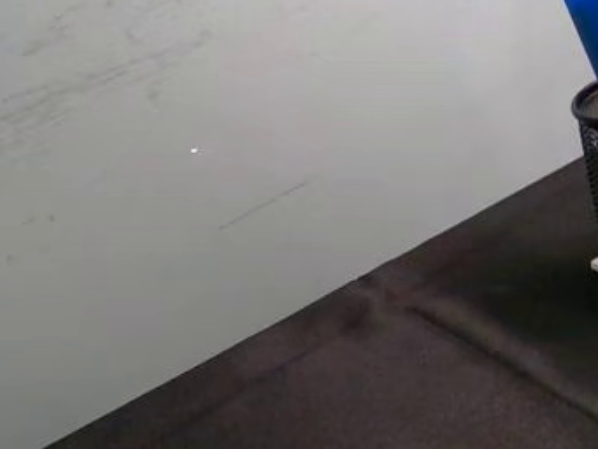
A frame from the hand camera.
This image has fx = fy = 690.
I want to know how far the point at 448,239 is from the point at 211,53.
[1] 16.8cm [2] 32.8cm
2
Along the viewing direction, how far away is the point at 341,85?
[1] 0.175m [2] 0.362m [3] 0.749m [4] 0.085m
3
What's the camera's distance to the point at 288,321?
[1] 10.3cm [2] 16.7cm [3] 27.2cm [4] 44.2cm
4
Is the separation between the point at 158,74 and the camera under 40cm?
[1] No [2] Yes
1
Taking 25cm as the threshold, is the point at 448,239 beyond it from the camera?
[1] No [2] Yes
2
